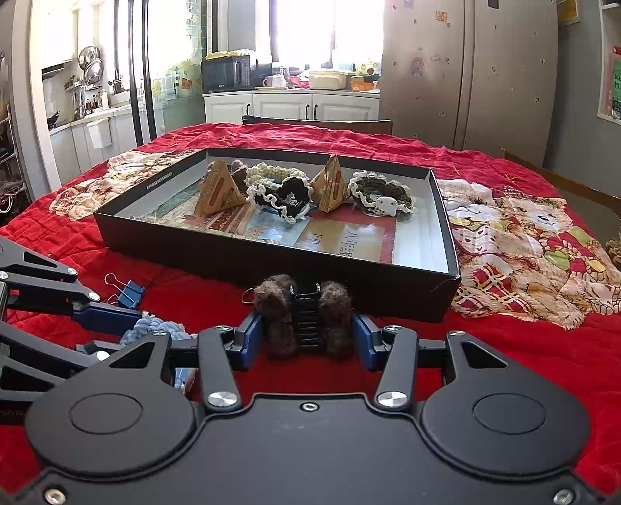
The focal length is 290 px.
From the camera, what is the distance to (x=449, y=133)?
119.4cm

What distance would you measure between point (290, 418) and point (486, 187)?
17.57 inches

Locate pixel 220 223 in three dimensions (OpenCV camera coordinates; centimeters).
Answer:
(-8.6, -2.0, 27.2)

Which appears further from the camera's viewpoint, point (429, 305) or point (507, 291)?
point (507, 291)

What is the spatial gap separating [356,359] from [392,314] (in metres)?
0.044

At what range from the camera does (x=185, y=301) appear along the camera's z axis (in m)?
0.193

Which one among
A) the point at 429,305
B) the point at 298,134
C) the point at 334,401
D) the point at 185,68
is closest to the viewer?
the point at 334,401

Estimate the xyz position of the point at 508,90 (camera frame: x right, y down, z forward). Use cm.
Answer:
(93.4, -72.0, 96.9)

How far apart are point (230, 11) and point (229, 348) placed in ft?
8.863

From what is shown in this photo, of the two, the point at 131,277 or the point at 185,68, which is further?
the point at 185,68

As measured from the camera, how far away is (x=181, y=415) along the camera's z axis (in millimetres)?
46

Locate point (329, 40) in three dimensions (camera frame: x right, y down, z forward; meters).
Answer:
(0.158, -1.559, 1.812)

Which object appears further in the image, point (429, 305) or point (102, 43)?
point (102, 43)

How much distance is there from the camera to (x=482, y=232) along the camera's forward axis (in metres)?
0.257

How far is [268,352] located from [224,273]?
74 millimetres

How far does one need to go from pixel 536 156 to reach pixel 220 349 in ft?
5.194

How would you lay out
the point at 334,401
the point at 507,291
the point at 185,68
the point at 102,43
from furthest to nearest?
the point at 102,43 → the point at 185,68 → the point at 507,291 → the point at 334,401

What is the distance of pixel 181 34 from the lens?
1.636 meters

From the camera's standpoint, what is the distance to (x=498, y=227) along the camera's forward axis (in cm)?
27.6

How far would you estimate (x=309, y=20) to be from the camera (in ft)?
5.820

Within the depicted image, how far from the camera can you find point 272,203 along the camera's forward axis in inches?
9.76

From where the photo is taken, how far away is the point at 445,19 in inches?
35.60

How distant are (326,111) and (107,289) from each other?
176.0cm
